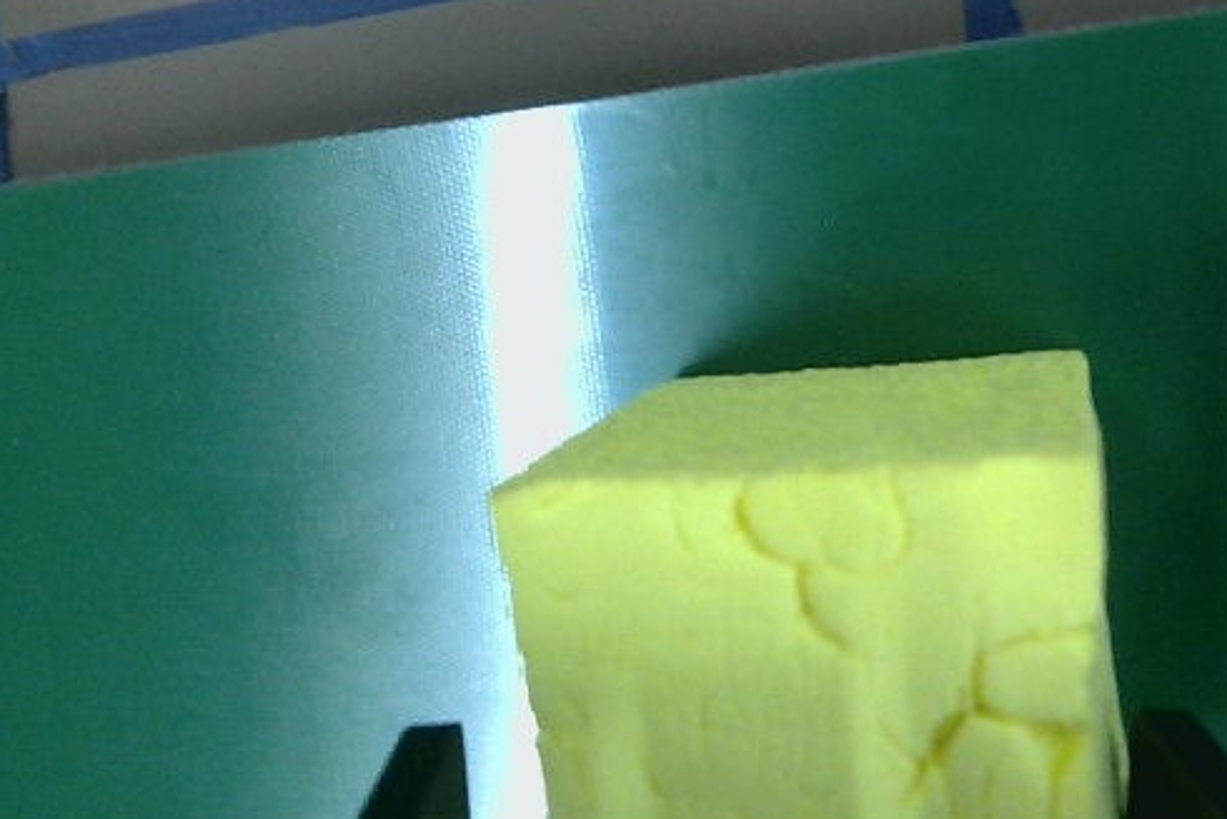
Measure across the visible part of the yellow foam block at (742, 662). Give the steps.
Actual size ≈ 5.5 cm
Endpoints: (530, 676), (1104, 639)
Size in pixels = √((1104 - 530)² + (676 - 639)²) = 575 px
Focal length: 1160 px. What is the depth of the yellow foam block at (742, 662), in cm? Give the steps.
Distance = focal length × actual size / size in pixels = 1160 × 5.5 / 575 = 11.1 cm
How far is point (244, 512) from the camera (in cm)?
18.8
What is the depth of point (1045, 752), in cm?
10.3
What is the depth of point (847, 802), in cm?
10.7
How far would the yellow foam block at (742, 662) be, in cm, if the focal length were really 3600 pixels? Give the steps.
Distance = focal length × actual size / size in pixels = 3600 × 5.5 / 575 = 34.4 cm
